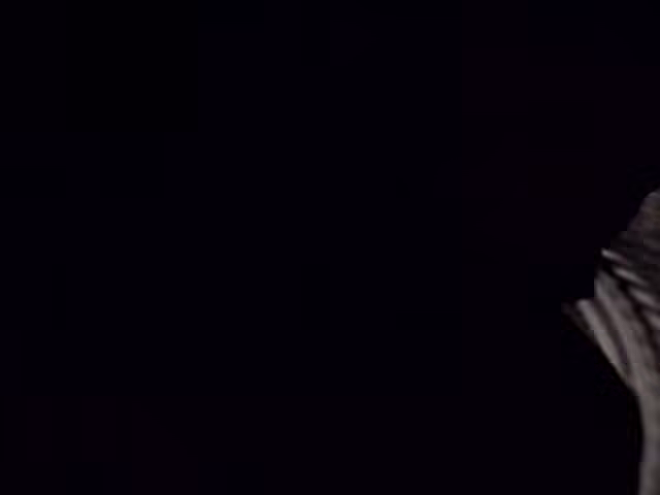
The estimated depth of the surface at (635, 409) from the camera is 6.4 centimetres.
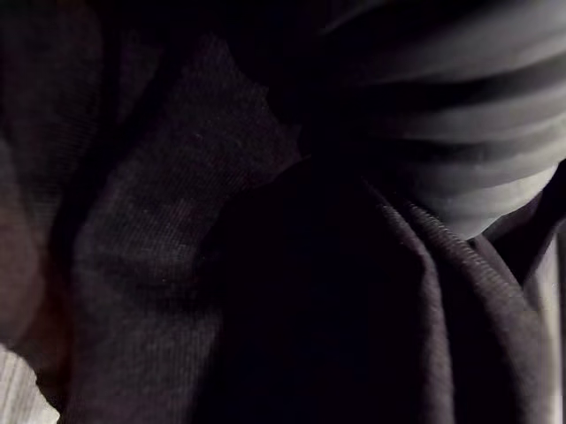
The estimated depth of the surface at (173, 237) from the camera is 6.9 centimetres.
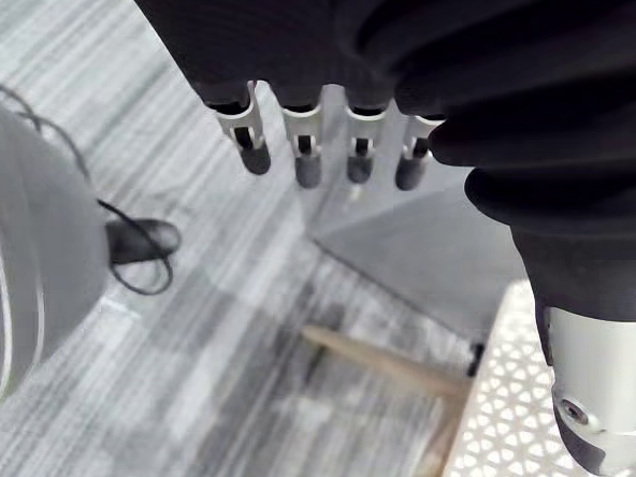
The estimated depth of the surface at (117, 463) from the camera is 48.3 centimetres.
